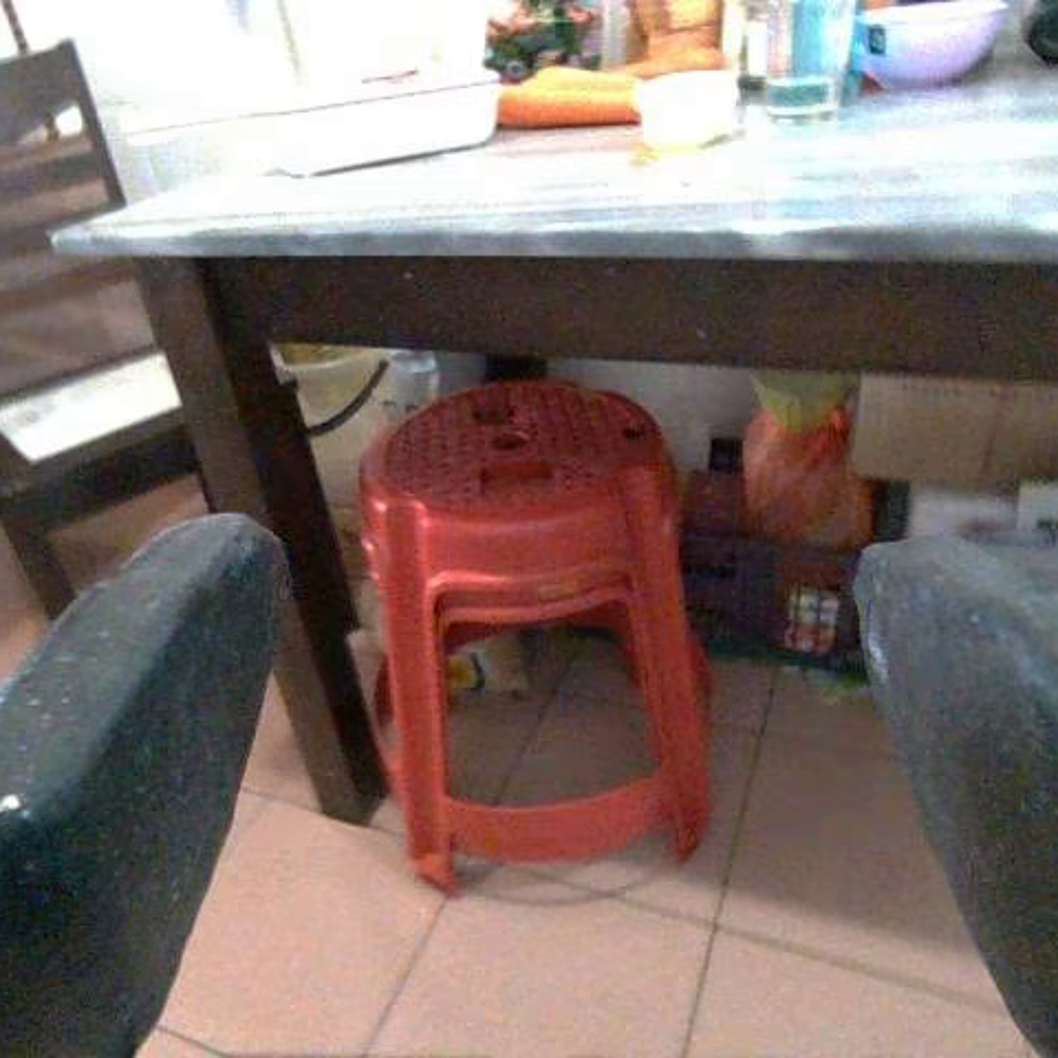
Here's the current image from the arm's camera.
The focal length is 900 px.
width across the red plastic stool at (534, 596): 28.5 cm
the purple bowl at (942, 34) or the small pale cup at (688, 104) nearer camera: the small pale cup
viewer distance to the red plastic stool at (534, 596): 76.4 cm
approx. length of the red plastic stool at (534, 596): 49.6 cm
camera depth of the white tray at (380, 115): 75.7 cm
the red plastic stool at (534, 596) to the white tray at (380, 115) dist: 42.9 cm
